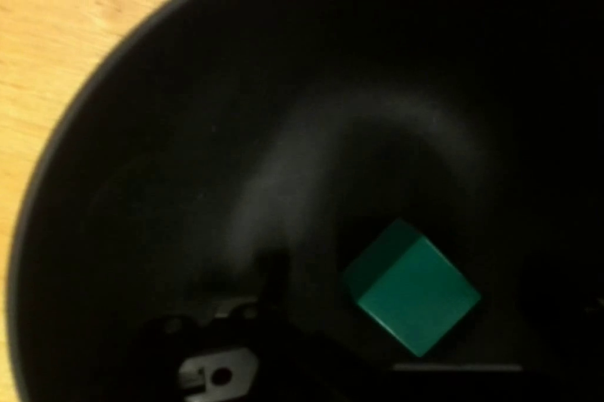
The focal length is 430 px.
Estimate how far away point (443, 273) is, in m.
0.138
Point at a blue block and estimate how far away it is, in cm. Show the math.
Location: (419, 297)
Edges: (368, 247), (450, 330)
Apparent size = sqrt((450 - 368)**2 + (330 - 247)**2) = 117 px
Real size ~ 3.8 cm
Depth = focal length * real size / apparent size = 430 * 3.8 / 117 = 14.0 cm
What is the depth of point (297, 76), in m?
0.127
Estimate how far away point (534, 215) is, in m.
0.147
